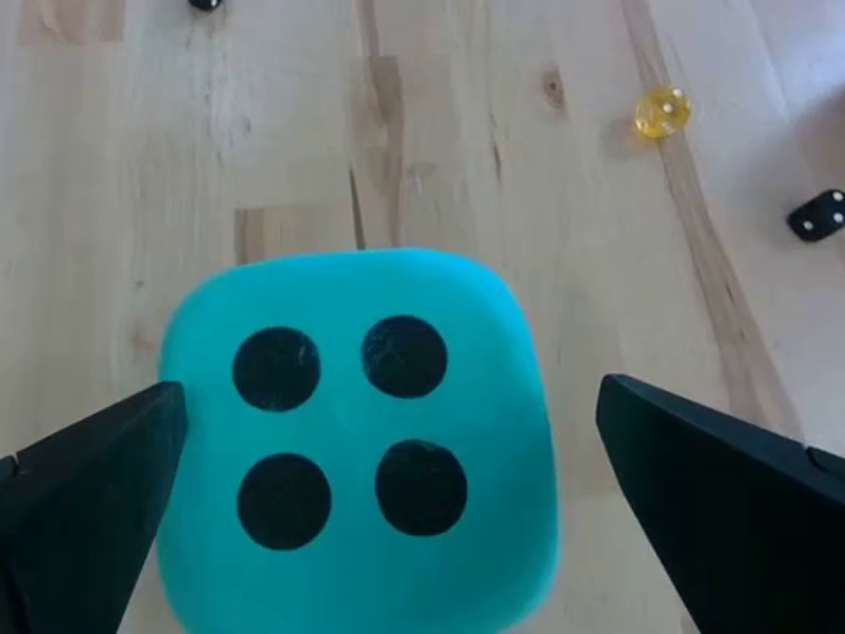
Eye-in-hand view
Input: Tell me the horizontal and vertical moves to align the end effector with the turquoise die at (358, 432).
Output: left 0.009 m, down 0.004 m
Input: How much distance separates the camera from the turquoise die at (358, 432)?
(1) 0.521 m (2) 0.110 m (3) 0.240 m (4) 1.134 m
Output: 2
